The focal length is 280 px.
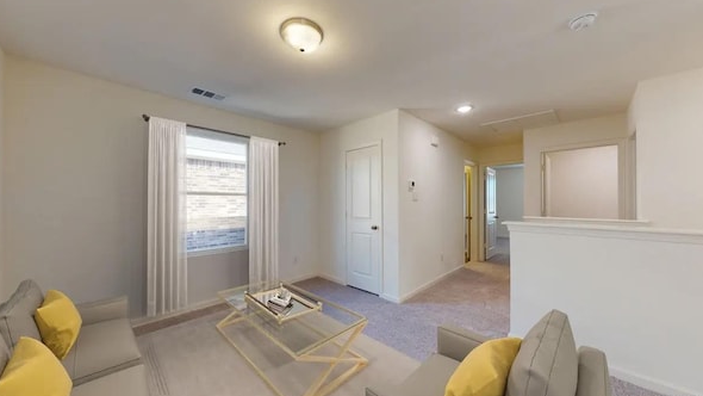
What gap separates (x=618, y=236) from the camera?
205cm

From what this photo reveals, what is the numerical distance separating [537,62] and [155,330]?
4.32m

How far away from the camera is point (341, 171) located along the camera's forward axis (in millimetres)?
4407

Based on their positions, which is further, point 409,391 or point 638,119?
point 638,119

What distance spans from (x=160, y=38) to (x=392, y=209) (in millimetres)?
2894

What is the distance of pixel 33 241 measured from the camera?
7.88 ft

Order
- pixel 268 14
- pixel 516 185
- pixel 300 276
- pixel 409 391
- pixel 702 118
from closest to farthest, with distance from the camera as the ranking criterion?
pixel 409 391, pixel 268 14, pixel 702 118, pixel 300 276, pixel 516 185

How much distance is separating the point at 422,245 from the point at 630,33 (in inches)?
117

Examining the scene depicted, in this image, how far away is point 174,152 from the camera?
304 cm

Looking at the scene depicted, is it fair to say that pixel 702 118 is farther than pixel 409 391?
Yes

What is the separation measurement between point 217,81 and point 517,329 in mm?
3694

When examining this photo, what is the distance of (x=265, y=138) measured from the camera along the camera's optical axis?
3.88 m

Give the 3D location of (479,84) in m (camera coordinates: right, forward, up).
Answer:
(1.30, 2.83, 1.16)

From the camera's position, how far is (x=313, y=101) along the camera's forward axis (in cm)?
330

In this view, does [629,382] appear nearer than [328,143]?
Yes

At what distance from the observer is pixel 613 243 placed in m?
2.08

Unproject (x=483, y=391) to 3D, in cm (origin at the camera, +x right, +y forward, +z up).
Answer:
(47, 100, -70)

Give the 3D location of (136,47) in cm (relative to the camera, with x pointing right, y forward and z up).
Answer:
(-168, 215, 118)

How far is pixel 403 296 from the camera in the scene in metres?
3.64

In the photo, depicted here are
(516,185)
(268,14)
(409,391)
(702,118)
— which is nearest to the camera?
(409,391)

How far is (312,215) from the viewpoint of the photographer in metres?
4.70

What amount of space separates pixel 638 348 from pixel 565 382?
177cm

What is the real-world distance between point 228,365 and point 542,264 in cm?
274
